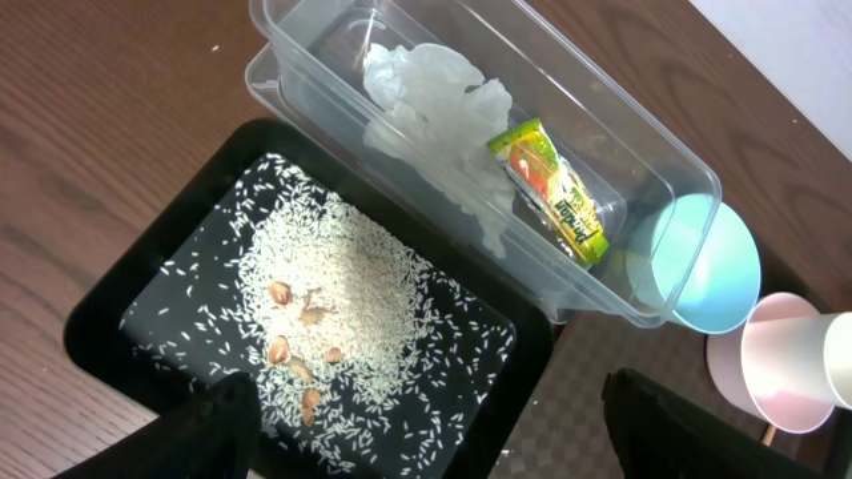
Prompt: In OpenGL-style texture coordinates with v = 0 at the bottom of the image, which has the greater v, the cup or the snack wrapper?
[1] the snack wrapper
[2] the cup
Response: 1

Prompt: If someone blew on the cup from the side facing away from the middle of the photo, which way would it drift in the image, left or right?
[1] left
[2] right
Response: 1

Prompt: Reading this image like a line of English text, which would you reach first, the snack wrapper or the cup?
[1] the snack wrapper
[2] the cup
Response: 1

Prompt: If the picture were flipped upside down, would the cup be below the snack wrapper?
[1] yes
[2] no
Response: 2

